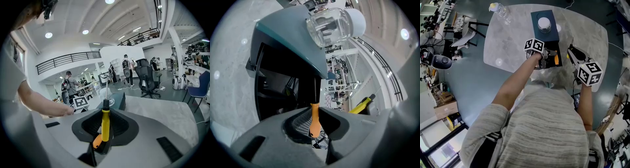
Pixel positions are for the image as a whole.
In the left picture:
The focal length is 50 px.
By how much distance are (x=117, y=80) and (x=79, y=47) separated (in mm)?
4751

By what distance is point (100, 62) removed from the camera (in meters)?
5.169

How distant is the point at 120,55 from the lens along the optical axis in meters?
3.525

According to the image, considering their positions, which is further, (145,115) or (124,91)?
(124,91)

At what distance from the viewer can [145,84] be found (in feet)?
3.499

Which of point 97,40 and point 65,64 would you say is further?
point 97,40

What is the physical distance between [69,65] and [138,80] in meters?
5.235

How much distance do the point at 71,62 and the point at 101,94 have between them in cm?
465.3

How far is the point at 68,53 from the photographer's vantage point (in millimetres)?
3170

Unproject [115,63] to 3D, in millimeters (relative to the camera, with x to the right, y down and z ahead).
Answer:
(820, -1792, 4044)

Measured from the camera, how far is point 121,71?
390.9 cm

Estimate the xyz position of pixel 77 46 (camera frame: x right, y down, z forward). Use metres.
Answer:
(-2.672, -3.537, 3.570)

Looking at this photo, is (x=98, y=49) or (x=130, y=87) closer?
(x=130, y=87)

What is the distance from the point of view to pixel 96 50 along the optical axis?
16.297ft

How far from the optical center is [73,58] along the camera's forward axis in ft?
11.461

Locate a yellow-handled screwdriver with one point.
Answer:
(105, 126)

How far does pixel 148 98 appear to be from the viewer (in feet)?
1.262

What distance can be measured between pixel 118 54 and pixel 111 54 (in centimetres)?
66.1
